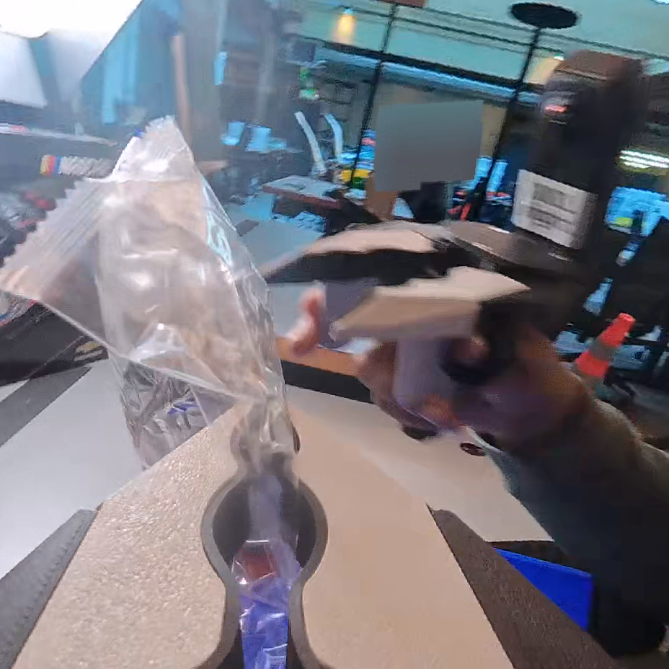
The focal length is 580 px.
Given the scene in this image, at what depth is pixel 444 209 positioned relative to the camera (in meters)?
3.749

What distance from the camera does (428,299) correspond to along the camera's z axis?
0.248m

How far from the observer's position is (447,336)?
0.853 feet

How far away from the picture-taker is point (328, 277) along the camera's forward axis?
28.7cm

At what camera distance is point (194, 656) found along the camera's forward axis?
0.207 feet

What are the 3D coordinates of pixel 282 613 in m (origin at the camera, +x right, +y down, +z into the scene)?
(-0.012, 0.065, 0.126)

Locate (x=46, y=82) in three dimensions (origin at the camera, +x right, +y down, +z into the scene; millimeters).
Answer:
(-322, -269, 681)

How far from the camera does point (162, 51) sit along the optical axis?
122.6cm

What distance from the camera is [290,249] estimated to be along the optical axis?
1.584 meters

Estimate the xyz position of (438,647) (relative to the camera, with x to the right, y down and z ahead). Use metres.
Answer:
(0.013, 0.039, 0.069)

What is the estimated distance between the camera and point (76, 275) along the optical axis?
119mm

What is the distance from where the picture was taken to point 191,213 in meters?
0.119
